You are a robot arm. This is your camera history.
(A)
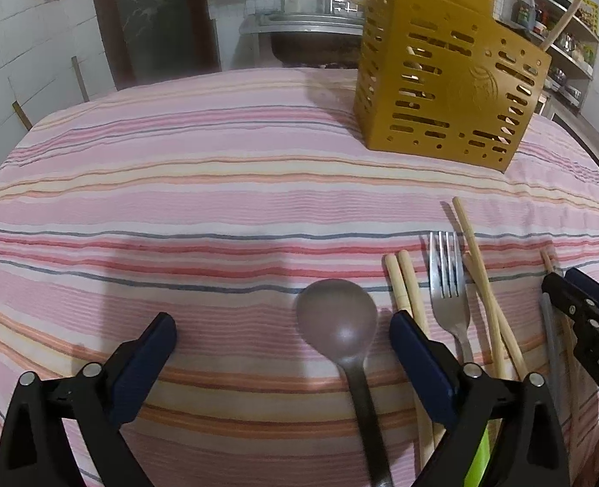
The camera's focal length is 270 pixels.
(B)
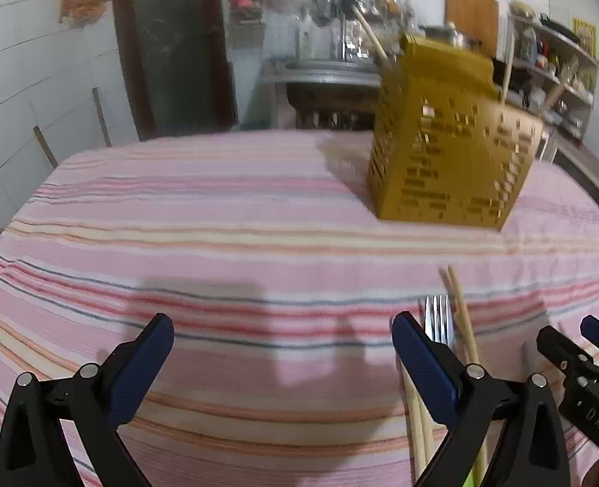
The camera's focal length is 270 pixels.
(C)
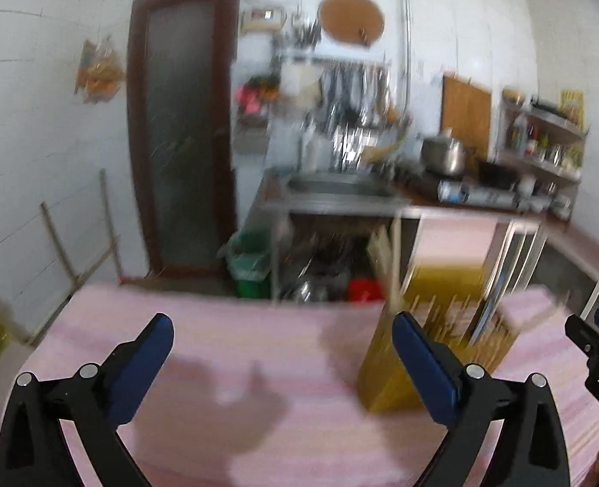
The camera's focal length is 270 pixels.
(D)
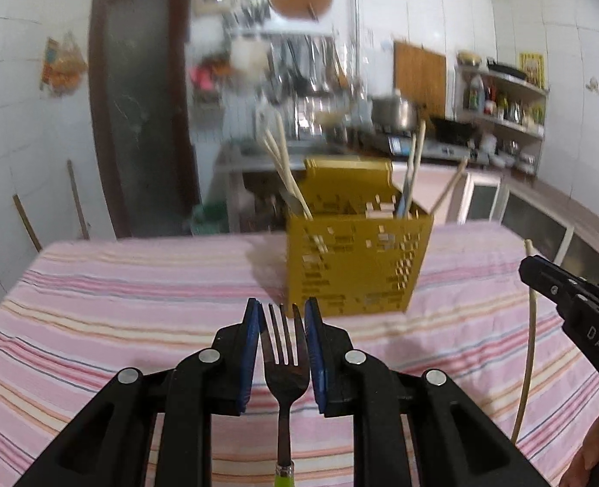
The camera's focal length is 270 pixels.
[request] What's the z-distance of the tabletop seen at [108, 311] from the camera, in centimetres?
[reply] 27.2 cm.
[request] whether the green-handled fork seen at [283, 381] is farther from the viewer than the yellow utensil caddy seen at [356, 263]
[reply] No.
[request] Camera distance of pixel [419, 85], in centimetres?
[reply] 137.4 cm.
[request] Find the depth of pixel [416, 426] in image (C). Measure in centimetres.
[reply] 23.7 cm.
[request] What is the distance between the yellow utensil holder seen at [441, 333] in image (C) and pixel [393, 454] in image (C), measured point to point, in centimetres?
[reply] 14.5 cm.
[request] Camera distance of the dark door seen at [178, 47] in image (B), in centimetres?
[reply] 104.3 cm.
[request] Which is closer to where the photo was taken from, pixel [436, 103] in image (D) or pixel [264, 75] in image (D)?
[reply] Pixel [264, 75] in image (D).
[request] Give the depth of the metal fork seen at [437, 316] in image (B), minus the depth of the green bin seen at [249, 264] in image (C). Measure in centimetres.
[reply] -105.1 cm.
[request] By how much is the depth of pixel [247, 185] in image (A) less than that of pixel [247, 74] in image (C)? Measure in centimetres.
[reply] 100.0 cm.
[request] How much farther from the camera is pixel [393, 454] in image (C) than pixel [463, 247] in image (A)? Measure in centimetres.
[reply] 6.8 cm.
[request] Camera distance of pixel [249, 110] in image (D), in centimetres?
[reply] 131.2 cm.
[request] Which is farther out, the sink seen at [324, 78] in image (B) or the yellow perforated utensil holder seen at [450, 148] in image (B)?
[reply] The sink.
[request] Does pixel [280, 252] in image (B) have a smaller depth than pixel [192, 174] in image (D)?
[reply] Yes.
